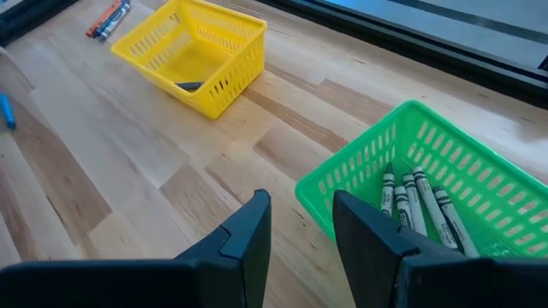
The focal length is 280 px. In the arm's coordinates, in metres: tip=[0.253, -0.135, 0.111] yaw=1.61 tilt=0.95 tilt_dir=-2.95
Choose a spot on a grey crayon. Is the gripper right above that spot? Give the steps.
Grey crayon: pixel (387, 200)
Going straight down, the gripper lands at: (328, 264)
Gap right in the image: about 0.051 m
Gap up in the image: about 0.043 m
Image right, in the arm's axes = (cos(yaw), sin(yaw)) = (cos(1.61), sin(1.61)) = (-0.039, 0.999)
Image up, in the arm's axes = (-sin(yaw), cos(yaw)) = (-0.999, -0.039)
Move = gap right * image right + gap up * image up = 0.051 * (-0.039, 0.999) + 0.043 * (-0.999, -0.039) = (-0.045, 0.049) m
Target = tip + move = (0.253, -0.135) + (-0.045, 0.049) = (0.208, -0.086) m
Distance to move = sqrt((-0.045)^2 + 0.049^2) = 0.067 m
Lined up (within 0.02 m)? 0.067 >= 0.02, so no
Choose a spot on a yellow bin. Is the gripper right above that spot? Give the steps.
Yellow bin: pixel (197, 43)
Going straight down, the gripper lands at: (328, 264)
Gap right in the image: about -0.147 m
Gap up in the image: about 0.285 m
Image right, in the arm's axes = (cos(yaw), sin(yaw)) = (cos(1.61), sin(1.61)) = (-0.039, 0.999)
Image up, in the arm's axes = (-sin(yaw), cos(yaw)) = (-0.999, -0.039)
Move = gap right * image right + gap up * image up = -0.147 * (-0.039, 0.999) + 0.285 * (-0.999, -0.039) = (-0.279, -0.158) m
Target = tip + move = (0.253, -0.135) + (-0.279, -0.158) = (-0.026, -0.293) m
Distance to move = sqrt((-0.279)^2 + (-0.158)^2) = 0.321 m
Lined up (within 0.02 m)? 0.321 >= 0.02, so no
